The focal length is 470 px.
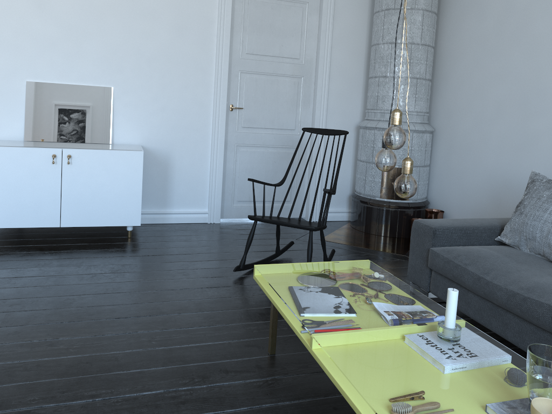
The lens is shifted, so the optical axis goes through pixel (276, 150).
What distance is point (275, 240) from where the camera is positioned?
13.5ft

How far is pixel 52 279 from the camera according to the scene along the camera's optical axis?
9.59 feet

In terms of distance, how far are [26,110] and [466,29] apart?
3.92m

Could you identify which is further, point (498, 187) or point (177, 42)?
point (177, 42)

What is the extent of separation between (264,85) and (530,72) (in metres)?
2.32

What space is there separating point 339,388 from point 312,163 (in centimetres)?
357

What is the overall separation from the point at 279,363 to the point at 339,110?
3.20 meters

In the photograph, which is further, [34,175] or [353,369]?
[353,369]

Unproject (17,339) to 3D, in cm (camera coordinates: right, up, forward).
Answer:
(-118, -87, 217)

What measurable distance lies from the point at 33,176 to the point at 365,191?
2897 mm

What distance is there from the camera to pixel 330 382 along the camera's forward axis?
6.52ft

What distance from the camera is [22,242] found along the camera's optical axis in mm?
3631

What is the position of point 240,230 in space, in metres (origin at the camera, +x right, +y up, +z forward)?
(-0.33, -0.74, 4.39)

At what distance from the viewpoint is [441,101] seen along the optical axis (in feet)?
15.1

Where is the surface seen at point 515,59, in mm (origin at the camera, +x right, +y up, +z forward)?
(1899, 724, 3763)

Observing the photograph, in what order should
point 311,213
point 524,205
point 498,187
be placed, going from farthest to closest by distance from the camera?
point 498,187, point 311,213, point 524,205

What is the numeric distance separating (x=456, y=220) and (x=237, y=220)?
2324 millimetres

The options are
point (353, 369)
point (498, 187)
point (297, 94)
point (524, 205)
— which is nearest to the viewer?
point (524, 205)

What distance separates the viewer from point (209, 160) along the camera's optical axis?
456 cm

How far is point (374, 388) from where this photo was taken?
31.1ft

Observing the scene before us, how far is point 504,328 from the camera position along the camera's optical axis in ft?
7.56

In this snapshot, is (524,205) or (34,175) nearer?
(524,205)

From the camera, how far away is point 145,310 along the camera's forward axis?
256cm
